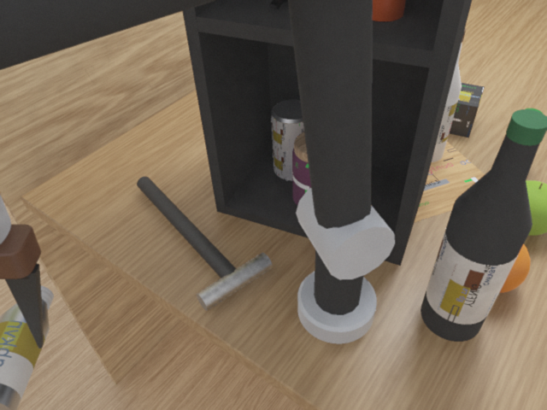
**Question:** Estimate the distance between the camera and the hammer located at [207, 250].
a: 0.422 m b: 0.666 m
**Answer:** b

**Question:** which one is more distant the point at [441, 336] or the point at [255, 178]
a: the point at [441, 336] b: the point at [255, 178]
**Answer:** b

**Question:** please estimate depth for the bottle located at [484, 236]
a: 0.738 m b: 0.449 m c: 1.214 m
**Answer:** b

**Question:** Please tell me the depth of the point at [101, 29] as seen from the camera.
a: 0.268 m b: 0.442 m c: 1.199 m d: 0.728 m
**Answer:** a

**Question:** Which is at less depth: the point at [191, 356] or the point at [120, 167]?
a: the point at [120, 167] b: the point at [191, 356]
**Answer:** a

**Question:** please estimate depth for the point at [491, 196]
a: 0.437 m b: 1.328 m c: 2.315 m d: 0.761 m
**Answer:** a

